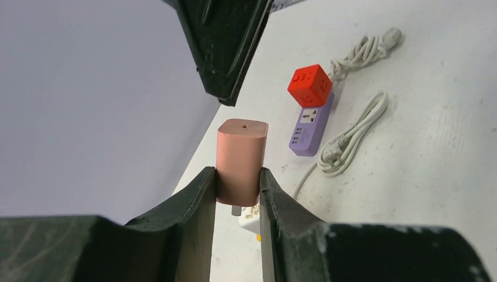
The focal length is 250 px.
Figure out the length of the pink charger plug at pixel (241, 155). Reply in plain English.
I'd put the pink charger plug at pixel (241, 155) at 0.049 m.

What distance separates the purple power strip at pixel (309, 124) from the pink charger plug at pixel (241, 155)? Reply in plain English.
About 0.408 m apart.

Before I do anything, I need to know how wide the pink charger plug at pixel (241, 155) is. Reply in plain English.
Something like 0.025 m.

